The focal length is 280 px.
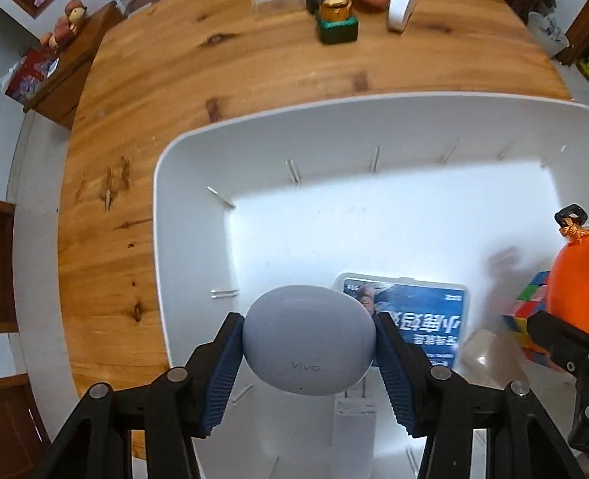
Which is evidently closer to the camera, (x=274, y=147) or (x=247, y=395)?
(x=274, y=147)

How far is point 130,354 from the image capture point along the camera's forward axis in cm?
21.4

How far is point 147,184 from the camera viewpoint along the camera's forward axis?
23.5 cm

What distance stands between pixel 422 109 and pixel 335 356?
0.129 meters

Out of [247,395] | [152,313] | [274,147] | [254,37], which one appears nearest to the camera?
[274,147]

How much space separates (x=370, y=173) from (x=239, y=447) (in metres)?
0.217

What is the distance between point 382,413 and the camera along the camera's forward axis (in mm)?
173

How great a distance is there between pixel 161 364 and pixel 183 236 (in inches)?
5.28

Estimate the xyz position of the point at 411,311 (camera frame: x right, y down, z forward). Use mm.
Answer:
(69, 42, 152)

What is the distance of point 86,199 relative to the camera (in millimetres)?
249

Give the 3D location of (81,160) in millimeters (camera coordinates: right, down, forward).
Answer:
(-261, -98, 261)

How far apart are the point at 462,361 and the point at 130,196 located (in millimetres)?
317

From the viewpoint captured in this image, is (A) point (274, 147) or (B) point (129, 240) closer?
(A) point (274, 147)

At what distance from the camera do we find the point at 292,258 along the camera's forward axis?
20.1 cm

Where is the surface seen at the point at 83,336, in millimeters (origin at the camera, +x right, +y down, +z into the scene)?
(-228, 101, 226)

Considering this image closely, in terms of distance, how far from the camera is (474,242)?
181mm

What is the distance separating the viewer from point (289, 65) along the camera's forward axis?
0.231 metres

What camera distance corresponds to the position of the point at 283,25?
24.2 cm

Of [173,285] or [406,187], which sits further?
[406,187]

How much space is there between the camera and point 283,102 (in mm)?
224

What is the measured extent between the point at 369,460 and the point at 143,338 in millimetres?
206

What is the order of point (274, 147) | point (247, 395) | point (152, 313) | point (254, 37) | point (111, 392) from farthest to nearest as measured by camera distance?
point (254, 37) → point (152, 313) → point (247, 395) → point (274, 147) → point (111, 392)

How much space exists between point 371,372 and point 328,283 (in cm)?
7.2
